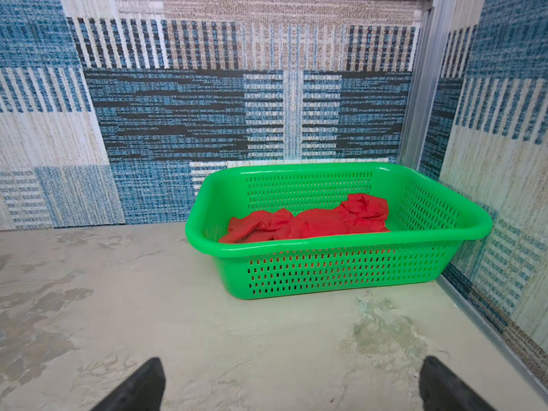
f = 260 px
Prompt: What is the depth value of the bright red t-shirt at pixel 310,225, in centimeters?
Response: 40.8 centimeters

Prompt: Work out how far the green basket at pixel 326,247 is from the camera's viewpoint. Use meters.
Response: 0.273 meters

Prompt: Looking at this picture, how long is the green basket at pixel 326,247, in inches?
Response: 14.1 inches

